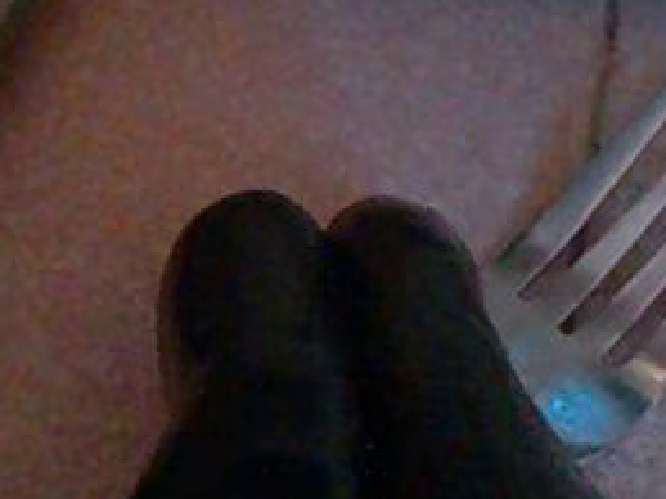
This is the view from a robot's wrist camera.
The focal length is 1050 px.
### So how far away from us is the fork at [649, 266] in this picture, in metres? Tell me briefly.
About 0.123 metres.

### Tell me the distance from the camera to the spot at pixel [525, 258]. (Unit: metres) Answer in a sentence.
It's about 0.123 metres away.

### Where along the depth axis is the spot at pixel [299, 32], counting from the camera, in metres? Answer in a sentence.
I'd say 0.151 metres.

